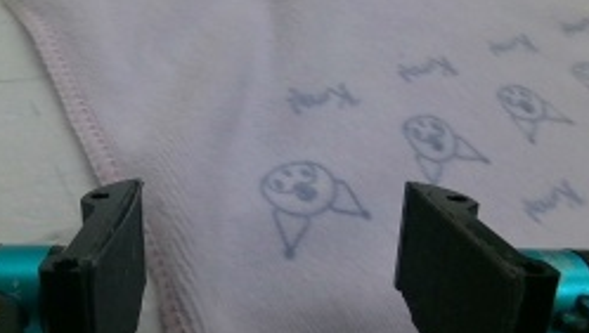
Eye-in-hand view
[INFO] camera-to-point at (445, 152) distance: 6.9 in
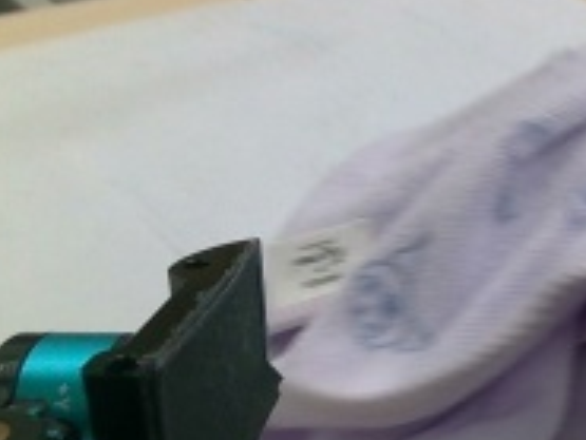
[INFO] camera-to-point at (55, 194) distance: 10.2 in
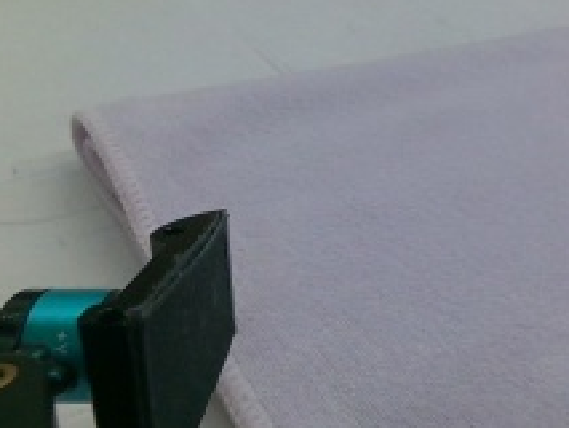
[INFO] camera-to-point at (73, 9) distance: 11.9 in
